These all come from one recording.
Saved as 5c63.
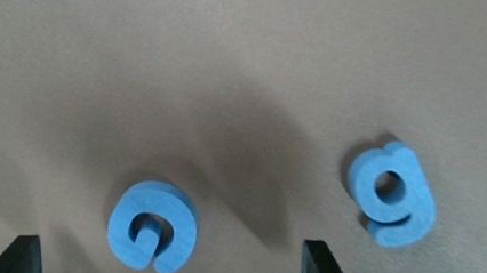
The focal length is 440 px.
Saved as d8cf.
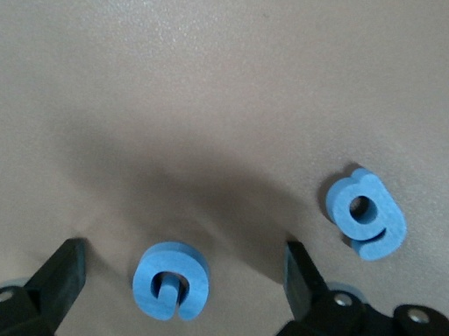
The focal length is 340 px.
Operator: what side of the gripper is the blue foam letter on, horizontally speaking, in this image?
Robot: Left.
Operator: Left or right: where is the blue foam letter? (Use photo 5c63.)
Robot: Left.
